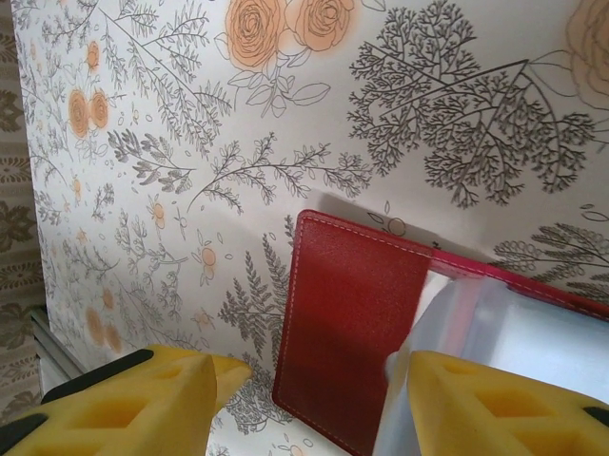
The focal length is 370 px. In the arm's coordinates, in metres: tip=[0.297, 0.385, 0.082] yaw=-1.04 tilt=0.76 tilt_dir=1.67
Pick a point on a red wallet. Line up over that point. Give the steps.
Red wallet: pixel (358, 275)
Going straight down, the gripper lands at: (414, 303)
Gap right in the image ≈ -0.024 m
Gap up in the image ≈ 0.007 m
Image right, in the arm's axes = (cos(yaw), sin(yaw)) = (cos(-1.04), sin(-1.04)) = (0.506, -0.862)
Image up, in the arm's axes = (-sin(yaw), cos(yaw)) = (0.862, 0.506)
Move = gap right · image right + gap up · image up = -0.024 · (0.506, -0.862) + 0.007 · (0.862, 0.506) = (-0.006, 0.024) m
Target = tip + move = (0.297, 0.385) + (-0.006, 0.024) = (0.291, 0.409) m
Length of the move = √((-0.006)² + 0.024²) = 0.025 m
Lined up to begin with (within 0.02 m)? 0.025 ≥ 0.02, so no
